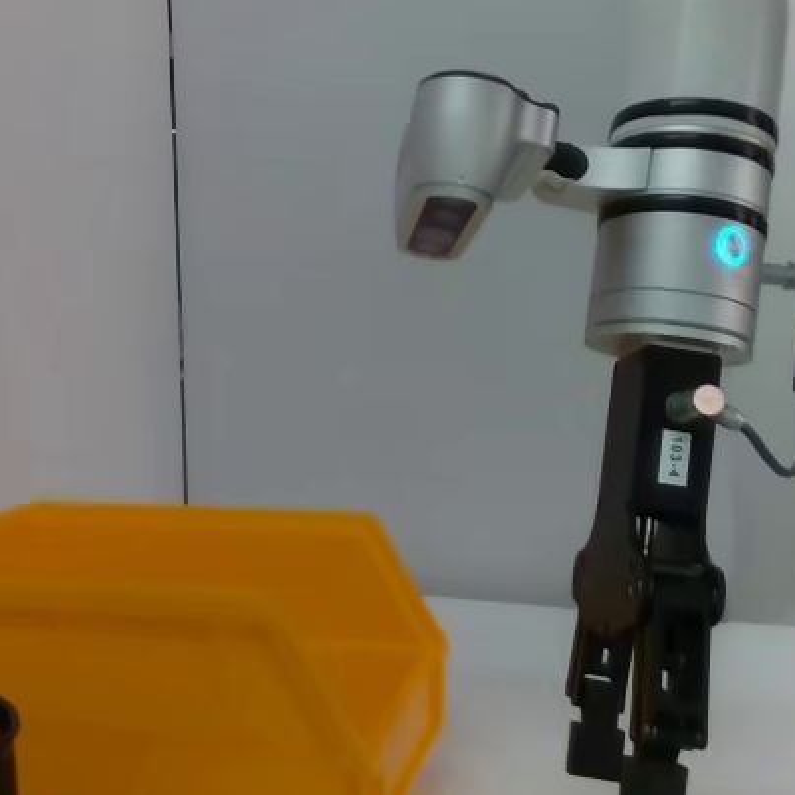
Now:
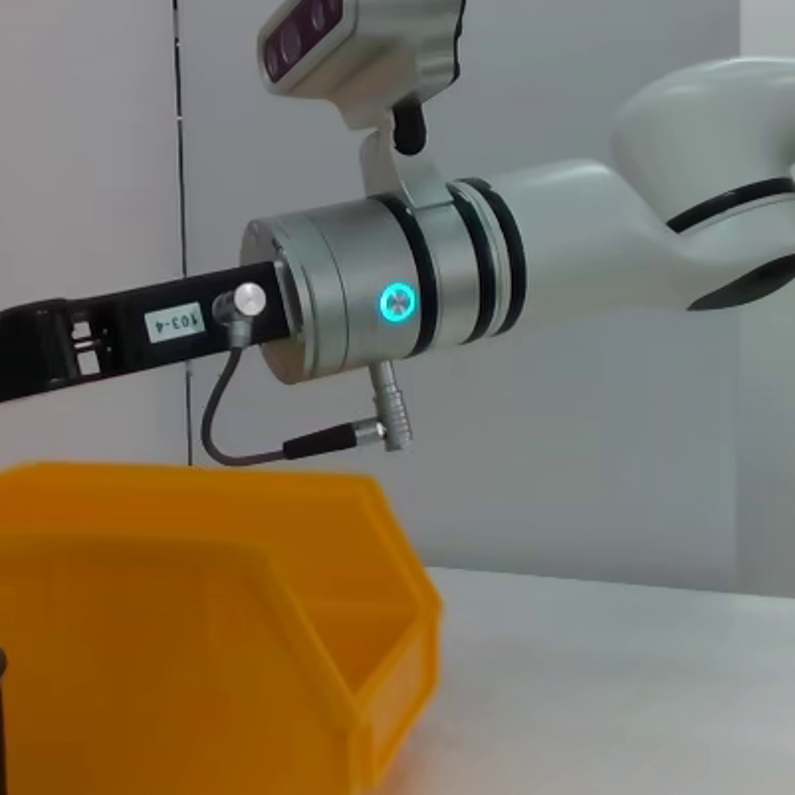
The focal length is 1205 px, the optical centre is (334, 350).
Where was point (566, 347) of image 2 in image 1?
[561, 377]
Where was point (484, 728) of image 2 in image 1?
[489, 766]
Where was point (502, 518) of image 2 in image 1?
[499, 547]
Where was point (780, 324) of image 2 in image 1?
[766, 339]
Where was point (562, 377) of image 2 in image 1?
[557, 406]
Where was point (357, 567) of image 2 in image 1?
[361, 607]
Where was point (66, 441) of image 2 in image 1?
[64, 475]
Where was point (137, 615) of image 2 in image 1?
[146, 664]
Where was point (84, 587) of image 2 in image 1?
[92, 636]
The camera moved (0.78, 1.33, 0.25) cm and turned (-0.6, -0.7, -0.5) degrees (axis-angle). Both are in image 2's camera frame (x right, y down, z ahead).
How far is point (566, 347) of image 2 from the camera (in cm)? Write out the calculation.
In image 1: (561, 377)
Lens distortion: small
With the camera's turn undone = (561, 377) rotated by (0.6, 0.7, 0.5) degrees = (576, 366)
Disparity in y = 366 − 347 = 19 px
Pixels from centre = 366 − 350 = 16 px
Depth = (focal length × move down − pixels from centre × move ahead) / disparity = (1205 × 1.33 − 16 × 0.25) / 19 = (1602.65 − 4) / 19 = 1598.65 / 19 = 84.1 cm
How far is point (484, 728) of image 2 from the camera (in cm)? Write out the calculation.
In image 1: (489, 766)
Lens distortion: small
With the camera's turn undone = (489, 766) rotated by (0.6, 0.7, 0.5) degrees = (500, 754)
Disparity in y = 754 − 728 = 26 px
Pixels from centre = 754 − 350 = 404 px
Depth = (focal length × move down − pixels from centre × move ahead) / disparity = (1205 × 1.33 − 404 × 0.25) / 26 = (1602.65 − 101) / 26 = 1501.65 / 26 = 57.8 cm
